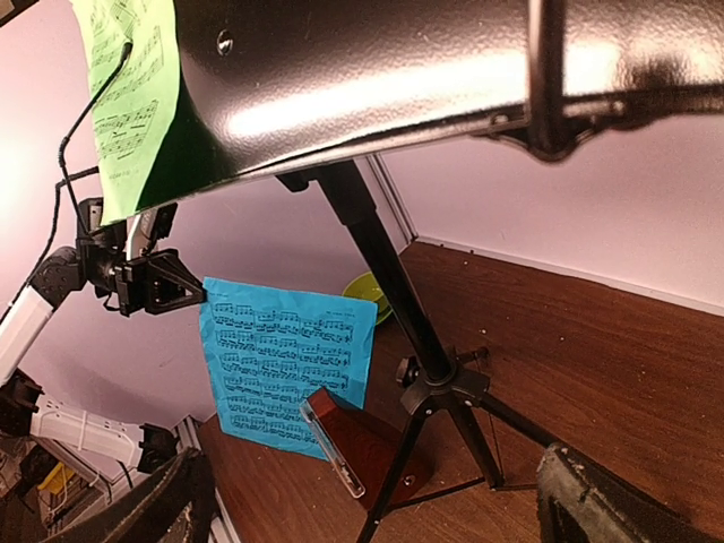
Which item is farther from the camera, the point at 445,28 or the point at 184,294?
the point at 184,294

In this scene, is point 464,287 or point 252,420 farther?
point 464,287

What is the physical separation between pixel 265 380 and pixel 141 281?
195 millimetres

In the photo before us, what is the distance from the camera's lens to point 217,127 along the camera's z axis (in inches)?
5.06

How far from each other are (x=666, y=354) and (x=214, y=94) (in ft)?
1.919

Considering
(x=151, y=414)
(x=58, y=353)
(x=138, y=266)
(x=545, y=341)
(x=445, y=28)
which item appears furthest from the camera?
(x=151, y=414)

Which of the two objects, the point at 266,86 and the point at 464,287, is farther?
the point at 464,287

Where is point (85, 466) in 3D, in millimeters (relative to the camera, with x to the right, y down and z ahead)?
(-649, 454, 635)

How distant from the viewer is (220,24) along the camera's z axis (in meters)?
0.118

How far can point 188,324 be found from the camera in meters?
0.759

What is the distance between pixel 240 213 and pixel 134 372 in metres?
0.423

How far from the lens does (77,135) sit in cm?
55.4

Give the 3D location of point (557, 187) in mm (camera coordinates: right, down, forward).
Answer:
(314, -136, 575)

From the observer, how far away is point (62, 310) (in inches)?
23.72

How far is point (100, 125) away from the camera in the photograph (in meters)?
0.178

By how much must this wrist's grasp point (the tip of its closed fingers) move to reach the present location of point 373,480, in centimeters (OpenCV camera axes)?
(0.6, 19.7, 32.0)

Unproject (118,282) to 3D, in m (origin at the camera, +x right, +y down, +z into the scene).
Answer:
(-0.292, 0.015, 0.385)

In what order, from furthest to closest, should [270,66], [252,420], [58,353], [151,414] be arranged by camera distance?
1. [151,414]
2. [58,353]
3. [252,420]
4. [270,66]

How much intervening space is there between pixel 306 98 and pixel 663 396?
527mm

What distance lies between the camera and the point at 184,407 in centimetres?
78.4

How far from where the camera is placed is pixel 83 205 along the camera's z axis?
1.325ft

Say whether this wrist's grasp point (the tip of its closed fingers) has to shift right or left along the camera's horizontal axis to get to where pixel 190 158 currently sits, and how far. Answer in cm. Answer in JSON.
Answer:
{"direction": "left", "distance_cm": 7.2}

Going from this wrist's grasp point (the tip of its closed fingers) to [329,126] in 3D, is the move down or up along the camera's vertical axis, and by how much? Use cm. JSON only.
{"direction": "up", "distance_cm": 9.2}

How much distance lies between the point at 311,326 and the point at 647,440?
0.430 m

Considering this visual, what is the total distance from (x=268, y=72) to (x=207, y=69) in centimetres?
4.2

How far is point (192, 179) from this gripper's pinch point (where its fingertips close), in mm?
122

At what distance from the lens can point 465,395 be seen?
0.268 metres
